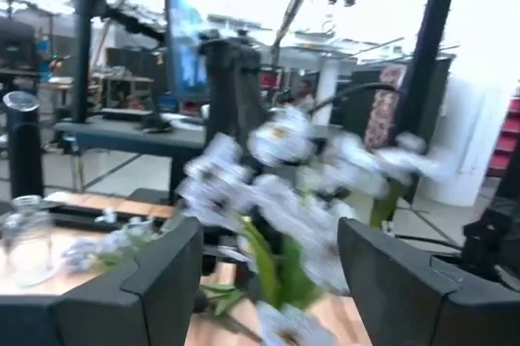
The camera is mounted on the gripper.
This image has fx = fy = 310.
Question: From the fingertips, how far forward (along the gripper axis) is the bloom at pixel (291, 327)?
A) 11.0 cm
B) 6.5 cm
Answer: B)

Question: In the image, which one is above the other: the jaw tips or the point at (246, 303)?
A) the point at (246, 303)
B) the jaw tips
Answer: B)

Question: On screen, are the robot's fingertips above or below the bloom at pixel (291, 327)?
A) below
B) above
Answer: B)

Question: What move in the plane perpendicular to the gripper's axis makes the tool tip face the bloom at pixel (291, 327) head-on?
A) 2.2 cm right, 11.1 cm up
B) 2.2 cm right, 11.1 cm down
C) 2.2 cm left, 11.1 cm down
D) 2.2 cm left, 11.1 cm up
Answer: B)

